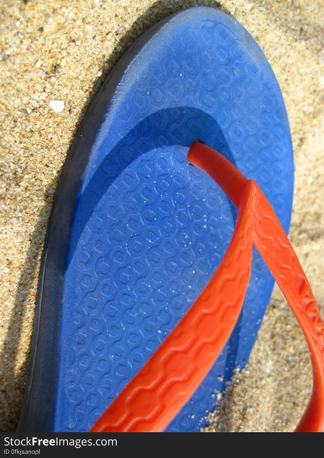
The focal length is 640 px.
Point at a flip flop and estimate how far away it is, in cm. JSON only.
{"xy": [152, 218], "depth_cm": 26.7}
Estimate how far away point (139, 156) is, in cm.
25.8
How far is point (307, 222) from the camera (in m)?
0.340
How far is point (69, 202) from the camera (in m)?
0.248
